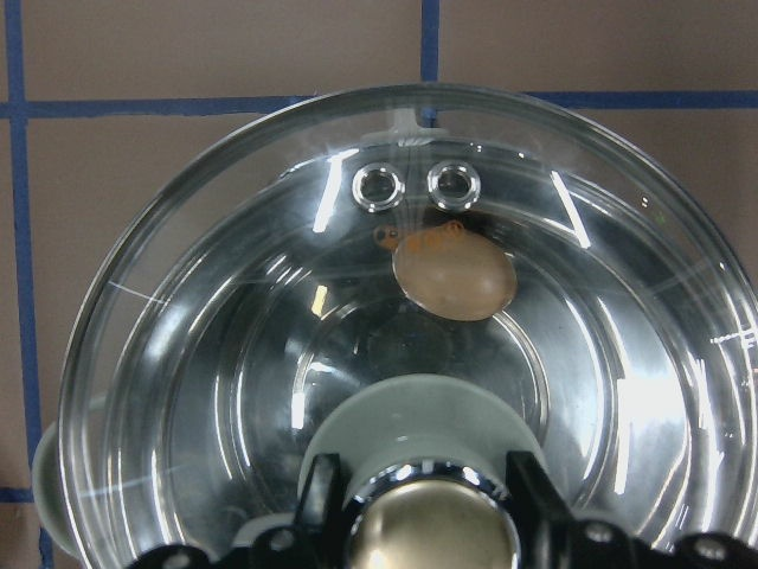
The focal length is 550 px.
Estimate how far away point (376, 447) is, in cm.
14.7
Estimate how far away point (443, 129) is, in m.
0.198
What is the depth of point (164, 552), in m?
0.102
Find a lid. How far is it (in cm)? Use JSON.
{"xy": [372, 236], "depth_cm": 23.8}
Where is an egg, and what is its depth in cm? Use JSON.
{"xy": [448, 267], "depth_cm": 25.0}
